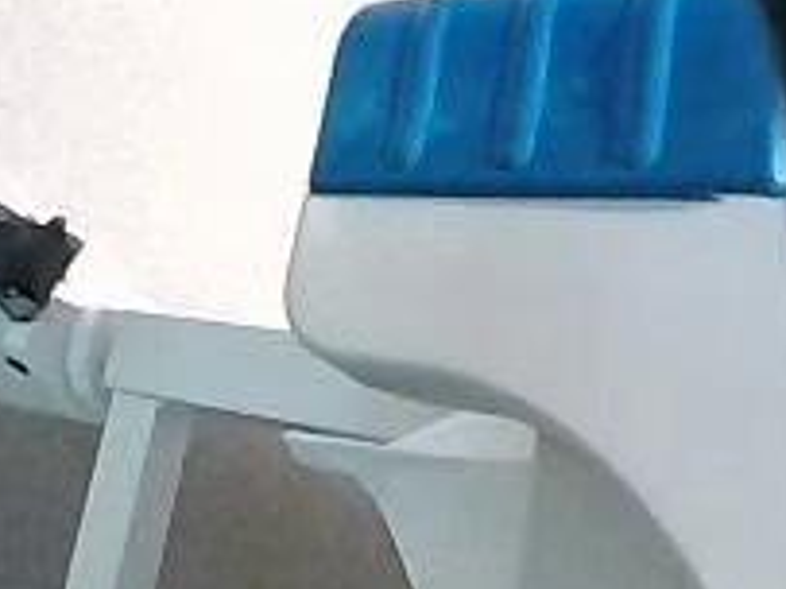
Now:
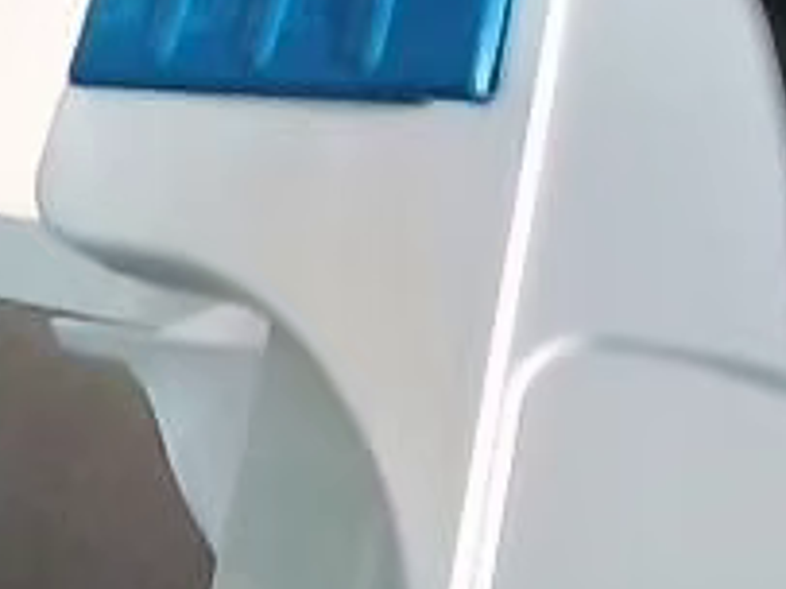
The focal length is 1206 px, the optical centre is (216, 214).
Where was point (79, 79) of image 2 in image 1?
[320, 187]
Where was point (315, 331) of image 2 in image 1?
[604, 438]
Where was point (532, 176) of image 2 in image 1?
out of view
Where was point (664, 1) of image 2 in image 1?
out of view
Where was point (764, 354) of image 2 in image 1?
out of view
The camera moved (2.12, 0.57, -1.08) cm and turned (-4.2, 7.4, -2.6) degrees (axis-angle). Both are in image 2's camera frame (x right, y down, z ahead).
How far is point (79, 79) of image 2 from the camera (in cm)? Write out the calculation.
Same point in image 1: (320, 187)
Lens distortion: small
With the camera's turn undone = (320, 187) rotated by (4.2, -7.4, 2.6) degrees = (167, 100)
Parallax in x = 167 − 79 = 88 px
Pixels from centre = 167 − 216 = -49 px
Depth = (focal length × move right − pixels from centre × move ahead) / parallax = (1206 × 2.12 − (-49) × (-1.08)) / 88 = (2556.72 − 52.92) / 88 = 2503.8 / 88 = 28.5 cm
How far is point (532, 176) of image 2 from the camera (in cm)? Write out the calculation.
Same point in image 1: out of view, so can't triangulate
Estimated depth ≈ 22.9 cm
